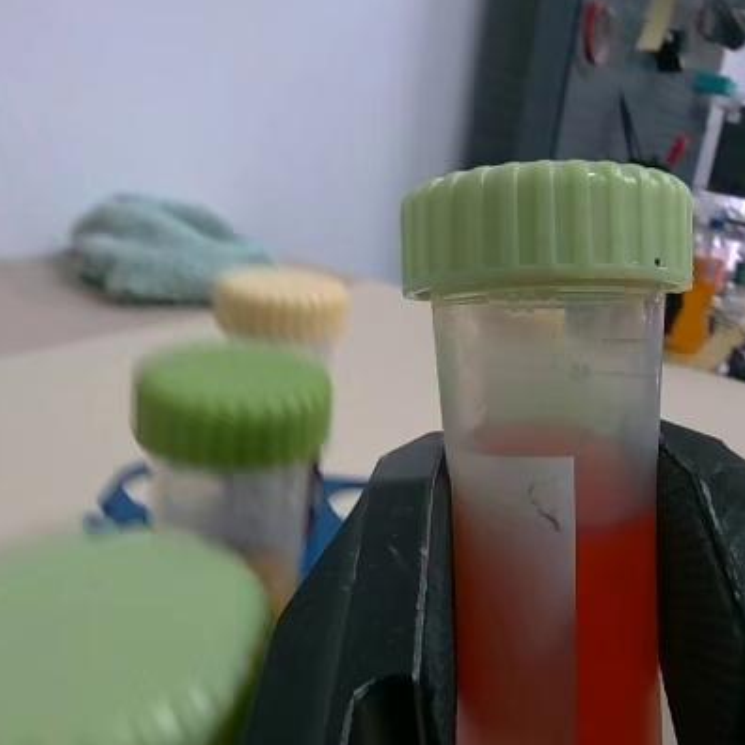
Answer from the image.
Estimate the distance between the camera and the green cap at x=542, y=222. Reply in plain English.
The green cap at x=542, y=222 sits 0.072 m from the camera.
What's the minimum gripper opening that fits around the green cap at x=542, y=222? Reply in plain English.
From the image, the width of the green cap at x=542, y=222 is estimated at 0.012 m.
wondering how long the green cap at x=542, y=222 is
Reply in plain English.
The estimate for the length of the green cap at x=542, y=222 is 0.032 m.
